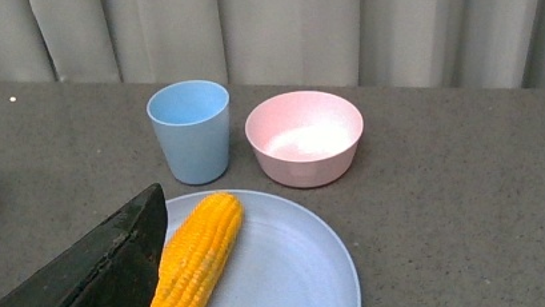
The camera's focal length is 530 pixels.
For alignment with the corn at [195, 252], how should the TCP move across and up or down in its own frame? 11.0 cm left; 24.2 cm down.
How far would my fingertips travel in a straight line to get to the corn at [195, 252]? Approximately 33.4 cm.
